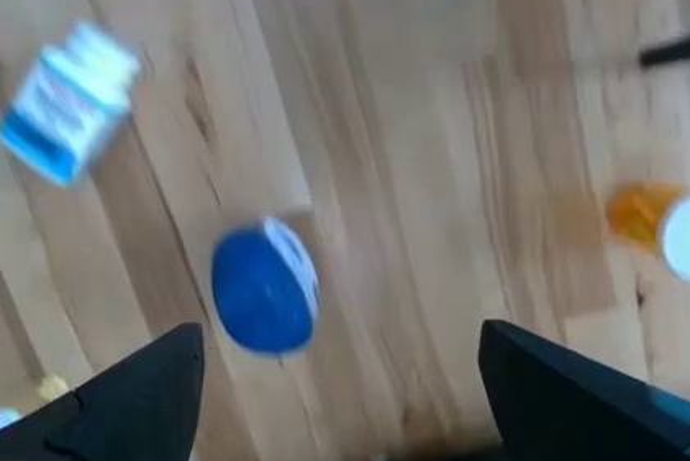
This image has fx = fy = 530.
> Viewing this image upside down (turned, not mirrored), which side of the squat blue bottle at (266, 289) is the blue-labelled white bottle at (68, 99) on, right or left?
Right.
> Suppose the blue-labelled white bottle at (68, 99) got nudged directly toward the orange bottle at (687, 225). Would it move to the left or right in the image?
Right.
> If I want a cropped picture showing the orange bottle at (687, 225) without the squat blue bottle at (266, 289), should I cut from the right or left side?
Left.
